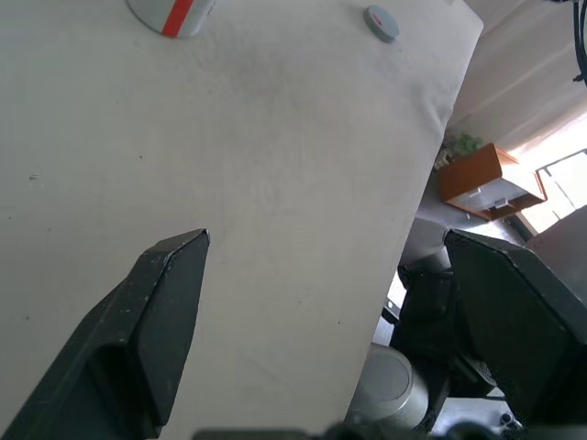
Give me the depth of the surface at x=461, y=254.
Around 0.094 metres.
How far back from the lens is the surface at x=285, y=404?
Around 0.183 metres.
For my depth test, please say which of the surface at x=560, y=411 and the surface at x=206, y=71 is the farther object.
The surface at x=206, y=71.
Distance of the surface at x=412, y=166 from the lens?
Around 0.343 metres.
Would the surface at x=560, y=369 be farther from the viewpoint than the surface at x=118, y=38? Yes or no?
No.
